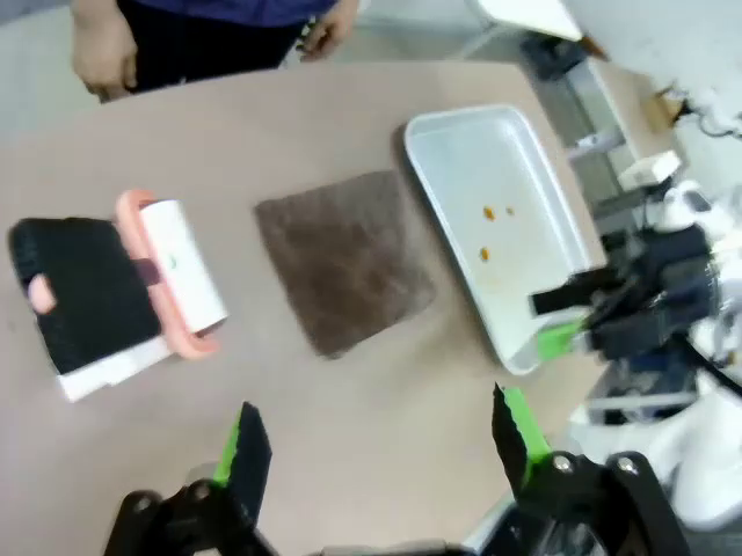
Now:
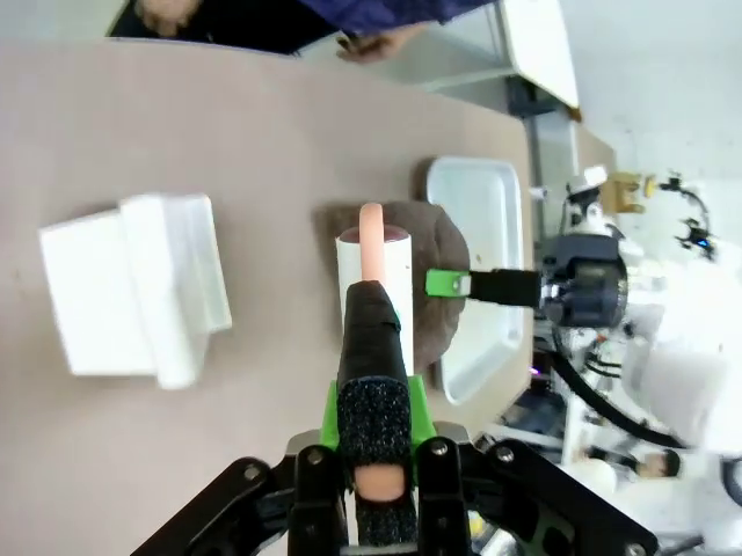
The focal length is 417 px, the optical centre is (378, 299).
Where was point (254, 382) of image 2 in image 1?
[255, 386]
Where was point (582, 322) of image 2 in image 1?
moved
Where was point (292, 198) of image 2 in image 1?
[252, 198]
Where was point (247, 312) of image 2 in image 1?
[229, 316]
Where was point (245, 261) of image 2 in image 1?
[214, 268]
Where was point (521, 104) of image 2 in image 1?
[546, 66]
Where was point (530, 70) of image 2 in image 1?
[510, 15]
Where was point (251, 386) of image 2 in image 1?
[252, 390]
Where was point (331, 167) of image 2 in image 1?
[287, 159]
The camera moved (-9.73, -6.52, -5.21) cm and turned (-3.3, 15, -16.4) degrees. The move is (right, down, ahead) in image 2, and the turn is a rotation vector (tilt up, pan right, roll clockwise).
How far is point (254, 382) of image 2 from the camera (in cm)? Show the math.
Same point in image 1: (255, 386)
Lens distortion: small
Corrected for the turn = (255, 386) rotated by (3.3, -15, 16.4) degrees = (107, 311)
Parallax in x = 107 - 254 = -147 px
Pixels from centre = 107 - 378 = -271 px
Depth = (focal length × move right - pixels from centre × move ahead) / parallax = (417 × (-9.73) - (-271) × (-5.21)) / (-147) = (-4057.41 - 1411.91) / (-147) = -5469.32 / (-147) = 37.2 cm
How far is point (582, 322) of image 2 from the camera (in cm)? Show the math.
Same point in image 1: it moved, so can't triangulate
Depth ≈ 32.2 cm
